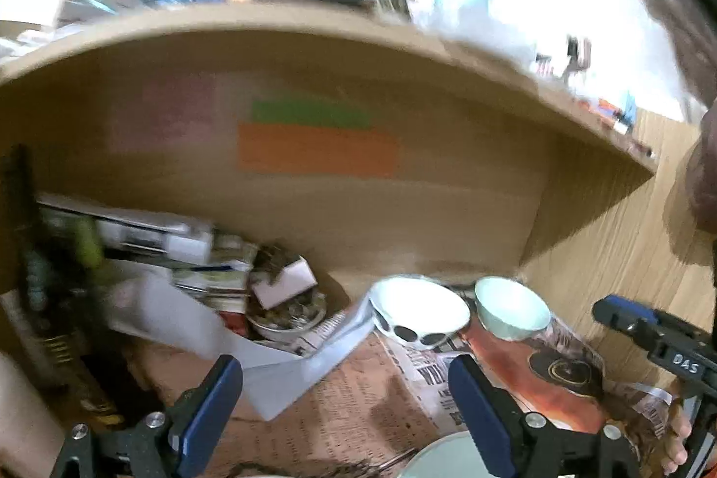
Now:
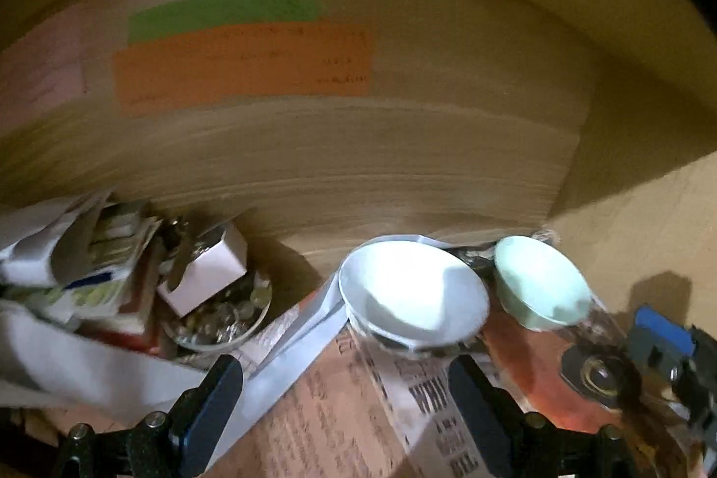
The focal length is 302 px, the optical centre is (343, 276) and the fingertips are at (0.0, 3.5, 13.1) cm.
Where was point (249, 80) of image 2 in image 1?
[323, 163]
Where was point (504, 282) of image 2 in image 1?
[483, 307]
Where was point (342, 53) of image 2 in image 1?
[381, 153]
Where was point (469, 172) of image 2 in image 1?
[457, 231]
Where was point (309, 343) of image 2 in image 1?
[349, 339]
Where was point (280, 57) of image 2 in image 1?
[344, 151]
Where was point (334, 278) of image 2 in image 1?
[365, 299]
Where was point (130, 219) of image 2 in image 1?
[237, 239]
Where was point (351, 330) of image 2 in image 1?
[376, 332]
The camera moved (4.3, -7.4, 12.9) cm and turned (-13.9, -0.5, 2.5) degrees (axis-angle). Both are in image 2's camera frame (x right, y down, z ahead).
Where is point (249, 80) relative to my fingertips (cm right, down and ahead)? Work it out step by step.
In image 1: (323, 163)
Lens distortion: too large to triangulate
Estimated depth ≈ 18.6 cm
Right of the camera ≈ -7.2 cm
Down from the camera ≈ -14.9 cm
Offset = (right, down, depth) - fingertips = (-7.2, -14.9, 18.6) - (0.0, 3.5, 13.1) = (-7.2, -18.4, 5.5) cm
Between the fingers? no
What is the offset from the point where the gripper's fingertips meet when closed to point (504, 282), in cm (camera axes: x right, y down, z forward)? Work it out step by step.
In image 1: (483, 307)
Lens distortion: significant, but it mostly cancels in the depth
Corrected for the turn = (483, 307) rotated by (13.9, 0.5, -2.5) degrees = (487, 227)
Shift in y = 227 - 282 = -55 px
Pixels from centre = 227 - 276 = -49 px
Depth = (focal length · move down - pixels from centre · move ahead) / shift = (302 · (-7.4) - (-49) · 12.9) / (-55) = (-2234.8 - (-632.1)) / (-55) = -1602.7 / (-55) = 29.1 cm
Right of the camera ≈ 17.2 cm
Down from the camera ≈ 0.7 cm
Offset = (right, down, depth) - fingertips = (17.2, 0.7, 29.1) - (0.0, 3.5, 13.1) = (17.2, -2.8, 16.0) cm
Between the fingers? no
